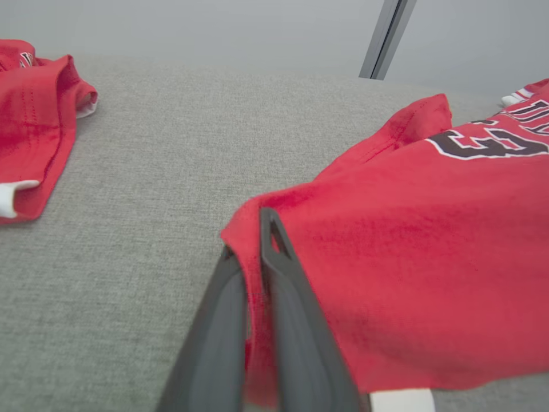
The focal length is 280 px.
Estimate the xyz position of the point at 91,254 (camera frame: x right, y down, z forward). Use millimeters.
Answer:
(-90, 24, 134)

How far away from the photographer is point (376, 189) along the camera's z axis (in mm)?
142

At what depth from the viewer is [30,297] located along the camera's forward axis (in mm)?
119

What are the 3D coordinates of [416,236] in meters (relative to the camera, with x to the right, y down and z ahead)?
(0.064, 0.014, 0.129)

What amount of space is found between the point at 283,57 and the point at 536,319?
2.045 feet

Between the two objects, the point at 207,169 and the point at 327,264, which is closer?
the point at 327,264

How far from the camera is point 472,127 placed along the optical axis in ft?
0.647

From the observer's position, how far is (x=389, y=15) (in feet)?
1.832

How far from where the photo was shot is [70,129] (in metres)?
0.187

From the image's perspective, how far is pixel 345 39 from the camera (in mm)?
586

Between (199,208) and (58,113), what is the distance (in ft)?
0.397

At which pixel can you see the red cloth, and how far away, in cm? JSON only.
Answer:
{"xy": [414, 246], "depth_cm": 12.7}

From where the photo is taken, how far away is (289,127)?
0.229 meters

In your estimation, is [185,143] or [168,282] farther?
[185,143]

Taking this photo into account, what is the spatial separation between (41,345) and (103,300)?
0.089 feet

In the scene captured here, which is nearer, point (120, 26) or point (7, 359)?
point (7, 359)

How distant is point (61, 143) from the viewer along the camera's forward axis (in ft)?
0.594

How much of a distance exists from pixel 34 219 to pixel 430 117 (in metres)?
0.262
